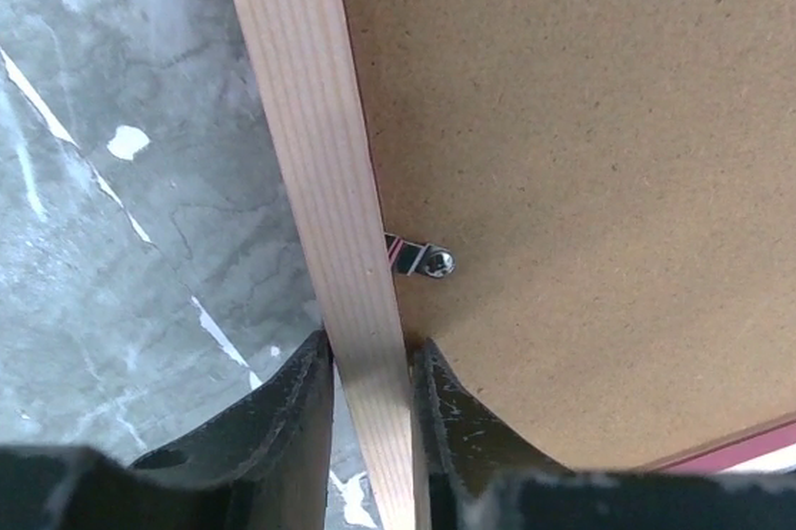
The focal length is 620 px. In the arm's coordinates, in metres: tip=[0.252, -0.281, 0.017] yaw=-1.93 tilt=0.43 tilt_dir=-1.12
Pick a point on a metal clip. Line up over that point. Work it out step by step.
Metal clip: pixel (415, 257)
Going straight down, the gripper lands at: (377, 347)
Error right in the picture ≈ 0.009 m
Error up in the picture ≈ 0.024 m
Picture right, in the arm's axes = (cos(yaw), sin(yaw)) = (cos(-1.93), sin(-1.93)) = (-0.352, -0.936)
Picture up, in the arm's axes = (-sin(yaw), cos(yaw)) = (0.936, -0.352)
Move = error right × picture right + error up × picture up = 0.009 × (-0.352, -0.936) + 0.024 × (0.936, -0.352) = (0.019, -0.017) m
Target = tip + move = (0.252, -0.281) + (0.019, -0.017) = (0.271, -0.298) m
Length of the move = √(0.019² + (-0.017)²) = 0.025 m
Already lined up (within 0.02 m)? 0.025 ≥ 0.02, so no
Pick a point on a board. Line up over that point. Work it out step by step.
Board: pixel (688, 113)
Going straight down, the gripper lands at: (377, 347)
Error right in the picture ≈ 0.071 m
Error up in the picture ≈ 0.052 m
Picture right, in the arm's axes = (cos(yaw), sin(yaw)) = (cos(-1.93), sin(-1.93)) = (-0.352, -0.936)
Picture up, in the arm's axes = (-sin(yaw), cos(yaw)) = (0.936, -0.352)
Move = error right × picture right + error up × picture up = 0.071 × (-0.352, -0.936) + 0.052 × (0.936, -0.352) = (0.024, -0.085) m
Target = tip + move = (0.252, -0.281) + (0.024, -0.085) = (0.276, -0.366) m
Length of the move = √(0.024² + (-0.085)²) = 0.088 m
Already lined up (within 0.02 m)? 0.088 ≥ 0.02, so no
